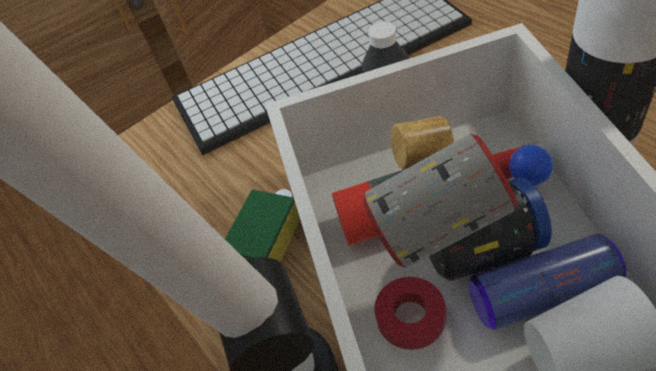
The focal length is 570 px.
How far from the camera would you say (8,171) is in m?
0.244

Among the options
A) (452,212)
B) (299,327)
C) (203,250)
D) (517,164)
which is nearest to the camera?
(203,250)

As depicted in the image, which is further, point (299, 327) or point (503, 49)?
point (503, 49)

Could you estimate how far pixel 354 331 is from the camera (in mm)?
564

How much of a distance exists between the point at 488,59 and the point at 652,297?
297 mm

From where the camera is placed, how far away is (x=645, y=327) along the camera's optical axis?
0.447 meters

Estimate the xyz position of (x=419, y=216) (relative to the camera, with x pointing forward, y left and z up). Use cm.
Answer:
(45.2, -7.3, -2.5)

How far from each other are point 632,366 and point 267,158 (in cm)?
46.5

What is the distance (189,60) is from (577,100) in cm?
137.8

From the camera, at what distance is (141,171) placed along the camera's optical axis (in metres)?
0.290

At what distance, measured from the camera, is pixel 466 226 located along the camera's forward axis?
0.456m

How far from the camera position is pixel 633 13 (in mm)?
483

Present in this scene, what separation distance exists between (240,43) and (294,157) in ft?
4.730

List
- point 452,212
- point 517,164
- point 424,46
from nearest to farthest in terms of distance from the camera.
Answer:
1. point 452,212
2. point 517,164
3. point 424,46

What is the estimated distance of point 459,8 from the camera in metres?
0.869

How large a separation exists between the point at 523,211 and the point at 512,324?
0.112m

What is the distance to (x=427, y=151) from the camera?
1.879 feet

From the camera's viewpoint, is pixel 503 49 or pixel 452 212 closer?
pixel 452 212

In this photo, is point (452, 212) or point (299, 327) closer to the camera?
point (299, 327)

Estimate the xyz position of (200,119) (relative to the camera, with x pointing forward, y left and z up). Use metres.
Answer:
(0.781, 0.175, 0.091)

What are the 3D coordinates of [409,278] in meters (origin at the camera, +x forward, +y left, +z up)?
(0.569, -0.082, -0.093)

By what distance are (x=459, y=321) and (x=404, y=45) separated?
0.423 metres

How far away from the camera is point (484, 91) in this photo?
680 millimetres
